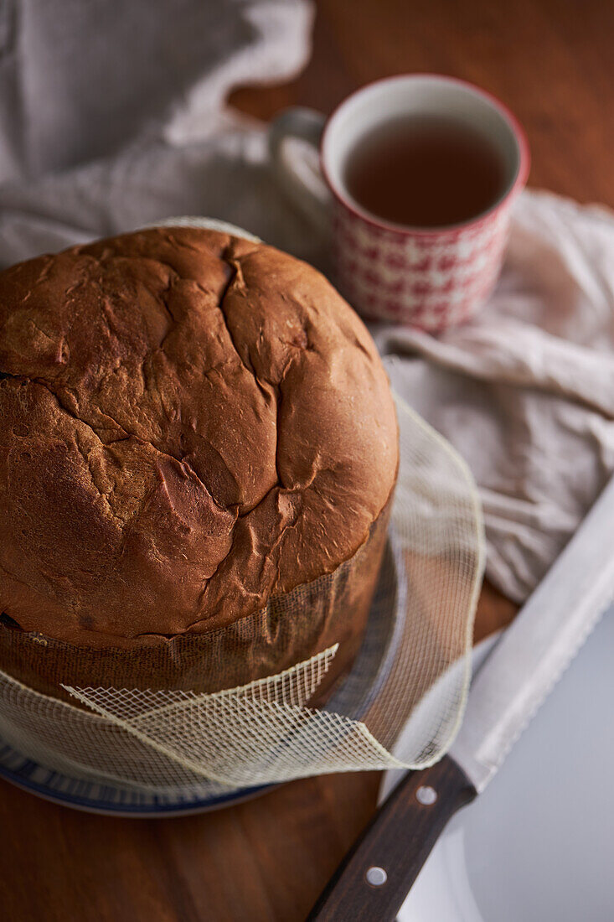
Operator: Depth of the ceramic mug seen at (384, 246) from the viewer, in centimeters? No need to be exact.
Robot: The camera is 60 centimeters from the ceramic mug seen at (384, 246).
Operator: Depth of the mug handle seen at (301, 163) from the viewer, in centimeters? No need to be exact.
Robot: The camera is 66 centimeters from the mug handle seen at (301, 163).
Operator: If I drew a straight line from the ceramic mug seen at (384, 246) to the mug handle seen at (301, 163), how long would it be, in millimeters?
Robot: About 84 millimeters apart.
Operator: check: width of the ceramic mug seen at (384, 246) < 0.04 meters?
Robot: No.
